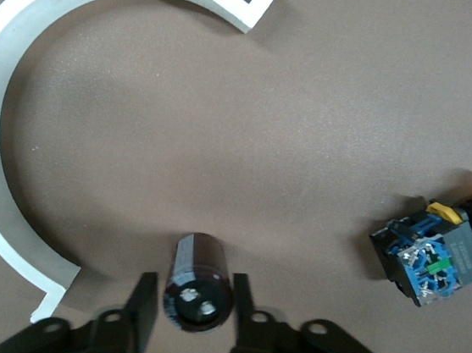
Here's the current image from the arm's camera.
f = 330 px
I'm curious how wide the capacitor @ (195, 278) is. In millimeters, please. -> That'd be about 26 mm.
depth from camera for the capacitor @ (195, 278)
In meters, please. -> 0.133 m or so.
